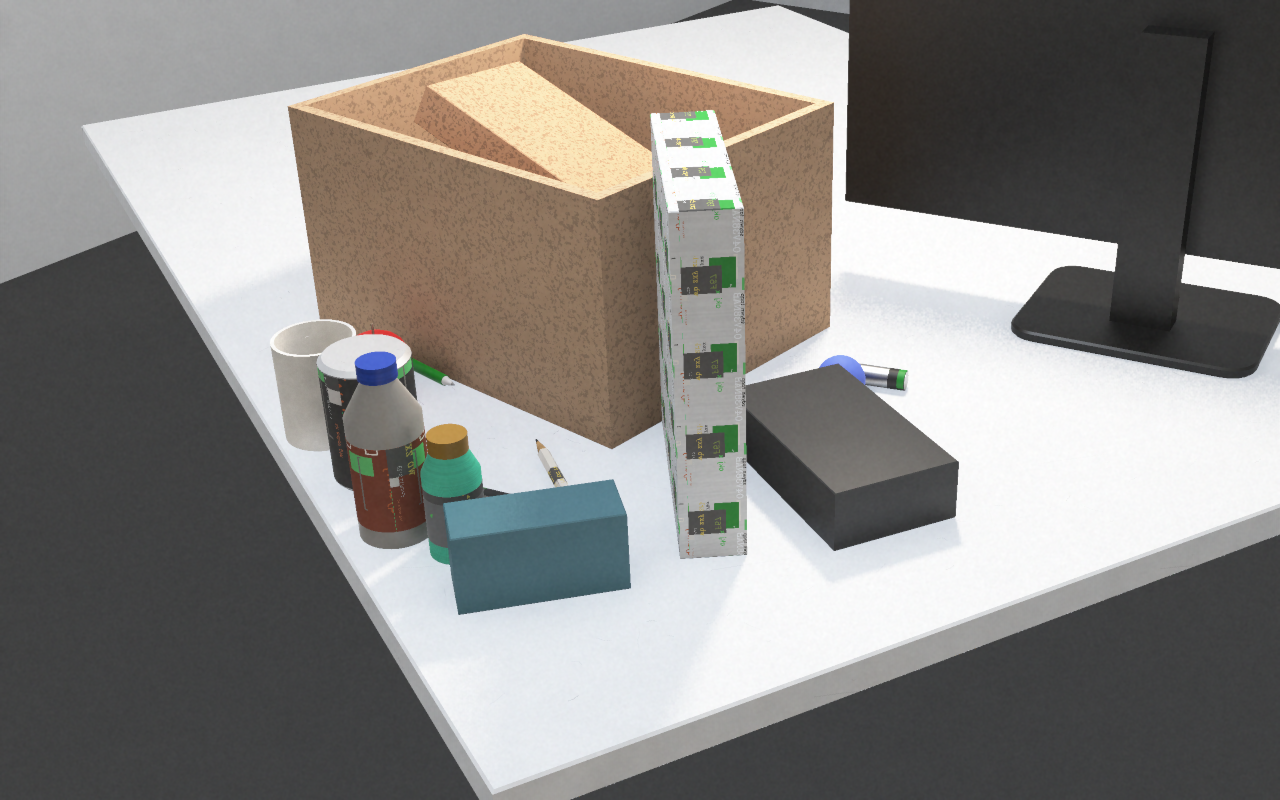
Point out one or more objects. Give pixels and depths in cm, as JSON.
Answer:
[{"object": "bottle", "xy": [386, 455], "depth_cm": 114.2}]

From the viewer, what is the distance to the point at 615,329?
1.257 m

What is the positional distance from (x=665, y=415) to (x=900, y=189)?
1.383ft

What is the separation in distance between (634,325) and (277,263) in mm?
569

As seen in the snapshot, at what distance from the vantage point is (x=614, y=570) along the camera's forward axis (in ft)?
3.646

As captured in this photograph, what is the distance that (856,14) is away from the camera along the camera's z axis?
1477 mm

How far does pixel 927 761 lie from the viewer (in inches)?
76.39

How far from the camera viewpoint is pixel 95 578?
2374mm

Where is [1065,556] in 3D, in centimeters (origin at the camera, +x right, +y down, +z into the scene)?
(30.9, 11.4, 113.6)

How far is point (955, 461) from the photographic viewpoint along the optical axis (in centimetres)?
116.3

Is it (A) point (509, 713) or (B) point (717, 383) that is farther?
(B) point (717, 383)

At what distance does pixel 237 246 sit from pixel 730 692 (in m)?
0.946

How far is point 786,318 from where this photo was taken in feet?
4.697

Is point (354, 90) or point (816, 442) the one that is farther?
point (354, 90)

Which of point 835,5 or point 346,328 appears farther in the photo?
point 835,5

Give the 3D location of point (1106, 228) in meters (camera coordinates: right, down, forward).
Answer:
(0.431, -0.158, 1.444)

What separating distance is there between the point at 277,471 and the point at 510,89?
1357 mm

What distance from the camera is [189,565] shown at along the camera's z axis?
2.395 m
